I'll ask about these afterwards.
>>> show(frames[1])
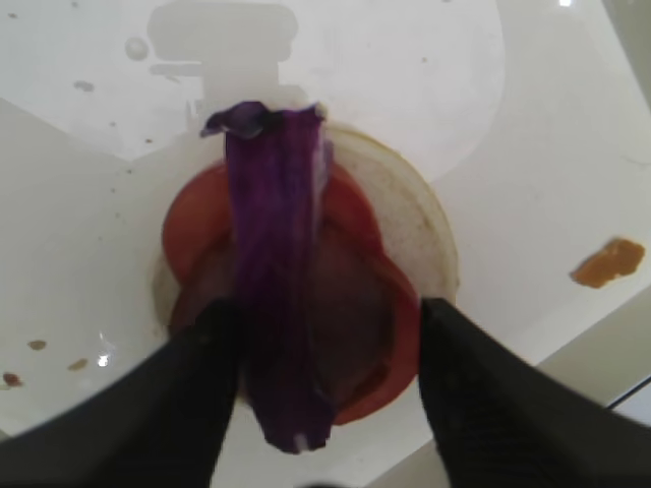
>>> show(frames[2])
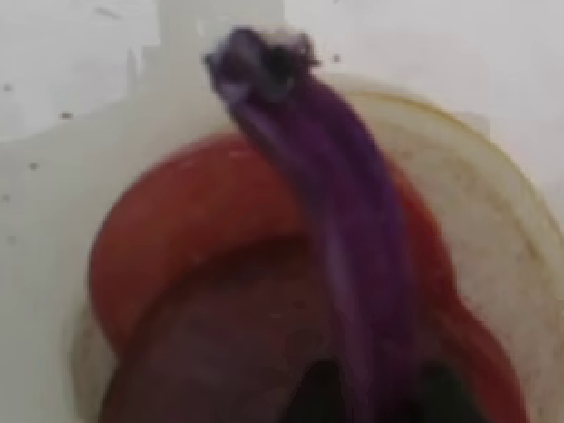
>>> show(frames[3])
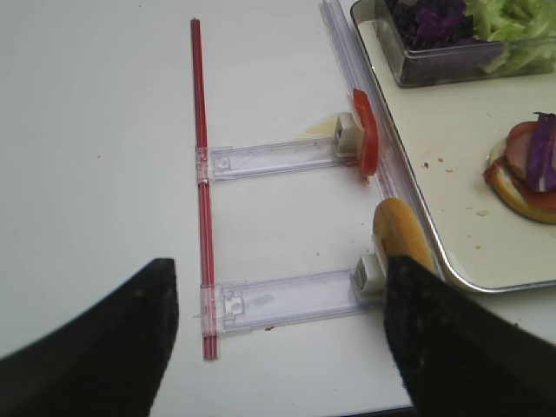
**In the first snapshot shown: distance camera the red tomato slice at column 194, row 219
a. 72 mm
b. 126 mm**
b

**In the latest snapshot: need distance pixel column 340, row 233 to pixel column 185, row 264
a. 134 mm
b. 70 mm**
a

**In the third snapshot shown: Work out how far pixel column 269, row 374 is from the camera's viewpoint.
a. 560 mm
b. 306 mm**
b

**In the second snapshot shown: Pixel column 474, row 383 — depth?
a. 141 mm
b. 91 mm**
a

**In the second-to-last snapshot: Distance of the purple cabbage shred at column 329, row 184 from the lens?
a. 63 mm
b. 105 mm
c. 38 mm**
b

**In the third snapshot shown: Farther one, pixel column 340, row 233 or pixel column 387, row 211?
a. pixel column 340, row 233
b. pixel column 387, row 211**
a

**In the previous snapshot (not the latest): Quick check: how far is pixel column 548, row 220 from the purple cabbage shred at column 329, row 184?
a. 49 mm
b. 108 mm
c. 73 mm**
c

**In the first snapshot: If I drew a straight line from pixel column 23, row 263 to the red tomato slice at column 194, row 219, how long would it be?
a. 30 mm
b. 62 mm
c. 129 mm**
b

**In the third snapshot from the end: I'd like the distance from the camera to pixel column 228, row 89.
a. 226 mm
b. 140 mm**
b

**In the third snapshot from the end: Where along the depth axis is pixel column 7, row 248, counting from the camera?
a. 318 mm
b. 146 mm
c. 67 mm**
b

